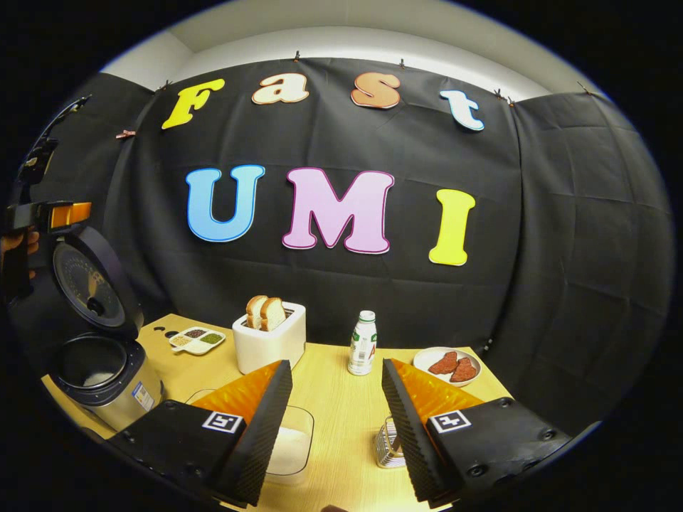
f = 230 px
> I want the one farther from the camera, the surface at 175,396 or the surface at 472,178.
The surface at 472,178 is more distant.
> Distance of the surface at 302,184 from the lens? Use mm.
It's 720 millimeters away.
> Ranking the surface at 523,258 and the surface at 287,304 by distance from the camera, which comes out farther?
The surface at 523,258 is the more distant one.
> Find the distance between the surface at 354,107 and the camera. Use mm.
About 696 millimeters from the camera.
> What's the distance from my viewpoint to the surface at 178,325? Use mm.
Somewhere near 628 millimeters.
